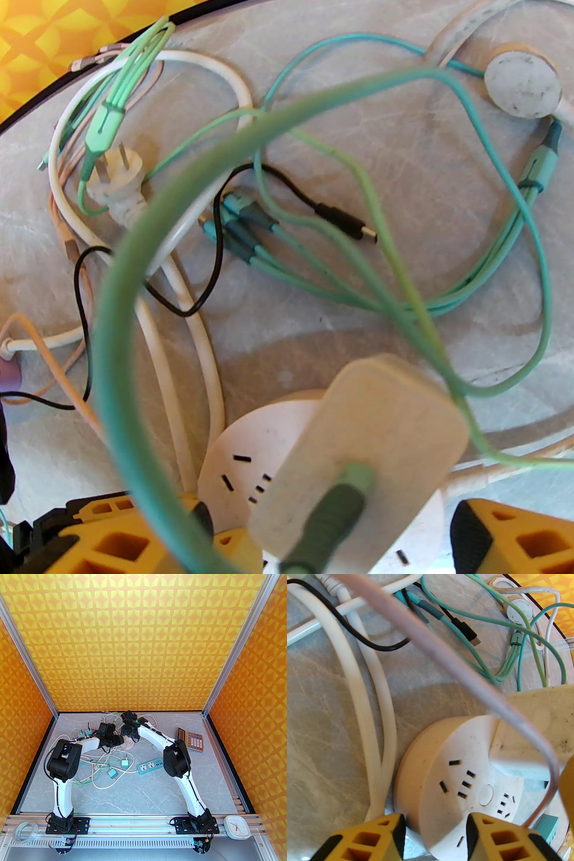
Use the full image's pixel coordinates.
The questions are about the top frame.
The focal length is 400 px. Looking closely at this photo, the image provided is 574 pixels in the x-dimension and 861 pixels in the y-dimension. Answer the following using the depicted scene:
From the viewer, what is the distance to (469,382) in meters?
0.146

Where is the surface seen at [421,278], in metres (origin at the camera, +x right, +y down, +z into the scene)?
(0.055, -0.004, 0.157)

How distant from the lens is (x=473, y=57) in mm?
160

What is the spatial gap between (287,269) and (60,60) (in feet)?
0.968

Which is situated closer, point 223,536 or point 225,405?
point 223,536

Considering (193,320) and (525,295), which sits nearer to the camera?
(525,295)

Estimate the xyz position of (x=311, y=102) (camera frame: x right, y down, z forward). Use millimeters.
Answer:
(11, -92, 180)

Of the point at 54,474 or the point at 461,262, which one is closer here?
the point at 461,262

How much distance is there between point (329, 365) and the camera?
165 mm

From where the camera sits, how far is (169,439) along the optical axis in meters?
0.185

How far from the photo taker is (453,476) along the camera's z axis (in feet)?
0.467

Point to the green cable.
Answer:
(136,274)

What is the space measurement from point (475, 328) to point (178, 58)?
226 mm

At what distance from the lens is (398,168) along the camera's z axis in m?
0.166

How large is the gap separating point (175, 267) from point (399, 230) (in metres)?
0.107

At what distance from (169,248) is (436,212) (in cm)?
12.3

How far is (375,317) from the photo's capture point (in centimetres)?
16.1

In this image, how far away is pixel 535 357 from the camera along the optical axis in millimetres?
137
